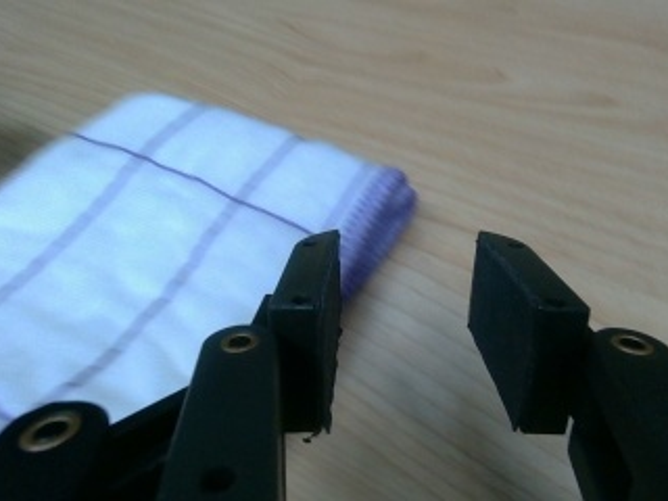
Quick one: depth of the cloth at pixel column 130, row 230?
Options: 23 cm | 16 cm
Answer: 16 cm
What distance is the surface at column 122, row 140 from the camera at?
Options: 7 cm | 4 cm | 11 cm | 18 cm
Answer: 18 cm
Measure how much further back the surface at column 234, row 168 is relative to the surface at column 550, row 462.
Options: 11 cm | 5 cm
Answer: 5 cm
Which is at less depth: the surface at column 9, row 234 or the surface at column 42, row 366?
Options: the surface at column 9, row 234 | the surface at column 42, row 366
Answer: the surface at column 42, row 366
Tell me how far into the scene the surface at column 441, row 383 sits, measured from the camera.
Options: 13 cm | 6 cm | 27 cm | 3 cm
Answer: 13 cm
distance from camera to the surface at column 255, row 76?
Options: 24 cm | 12 cm
Answer: 24 cm
Could you tell me how far apart the cloth at pixel column 130, row 230 and the surface at column 550, row 462 really are?
Options: 5 cm | 14 cm | 24 cm | 9 cm
Answer: 14 cm
